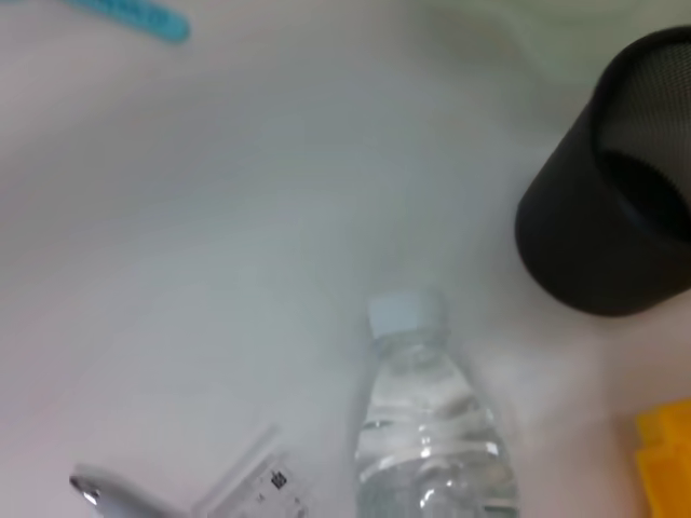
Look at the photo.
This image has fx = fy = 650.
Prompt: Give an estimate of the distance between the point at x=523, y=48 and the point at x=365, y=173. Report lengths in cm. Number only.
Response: 10.4

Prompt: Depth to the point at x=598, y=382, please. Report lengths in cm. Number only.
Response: 28.7

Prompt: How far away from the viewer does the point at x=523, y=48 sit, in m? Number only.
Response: 0.331

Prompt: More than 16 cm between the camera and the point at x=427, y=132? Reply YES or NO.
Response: YES

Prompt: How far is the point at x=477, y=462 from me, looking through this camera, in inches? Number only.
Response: 10.6

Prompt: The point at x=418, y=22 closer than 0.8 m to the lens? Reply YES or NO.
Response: YES

